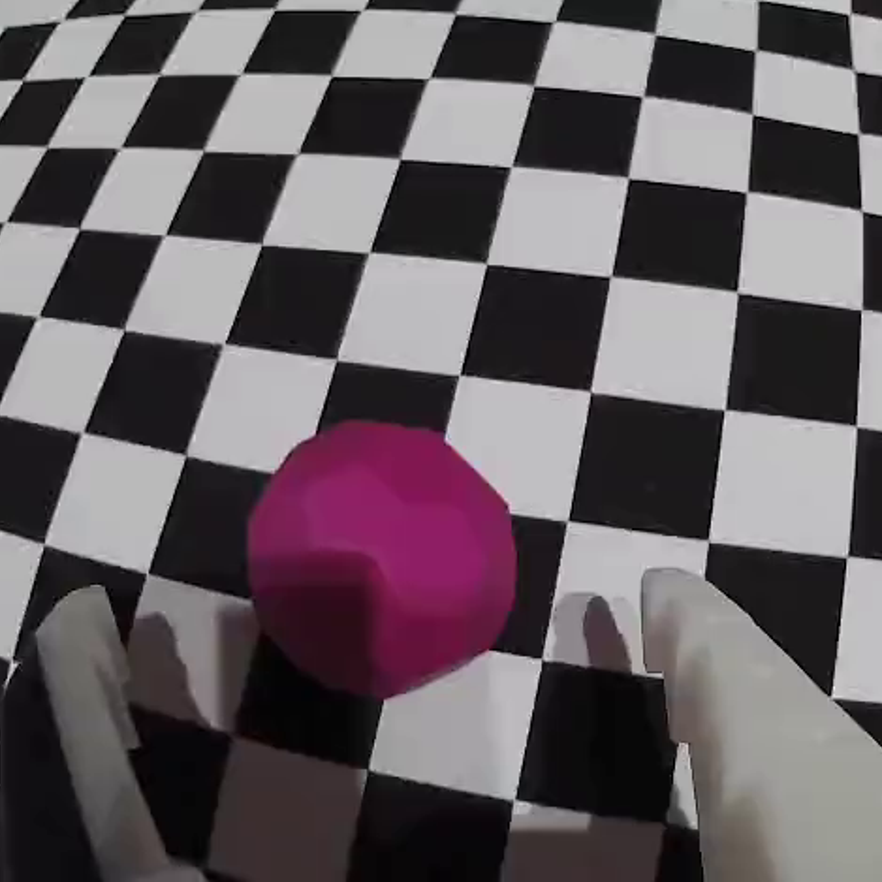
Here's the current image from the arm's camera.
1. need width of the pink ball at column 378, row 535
roughly 3 cm
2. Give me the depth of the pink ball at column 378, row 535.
roughly 11 cm
